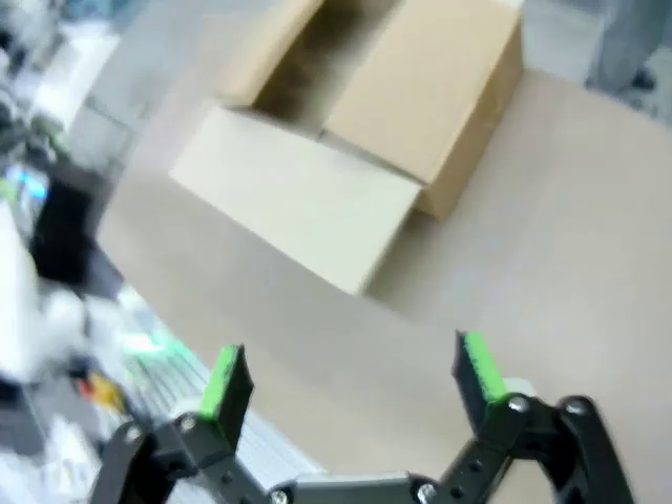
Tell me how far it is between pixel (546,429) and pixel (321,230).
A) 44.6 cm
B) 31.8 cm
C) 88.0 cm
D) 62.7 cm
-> B
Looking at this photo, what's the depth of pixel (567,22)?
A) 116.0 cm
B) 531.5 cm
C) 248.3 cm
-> A
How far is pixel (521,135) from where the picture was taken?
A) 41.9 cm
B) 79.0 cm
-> A
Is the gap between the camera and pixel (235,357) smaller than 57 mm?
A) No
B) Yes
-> A
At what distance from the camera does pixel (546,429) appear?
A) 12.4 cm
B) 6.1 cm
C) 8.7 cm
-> C
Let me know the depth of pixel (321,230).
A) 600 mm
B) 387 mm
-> B
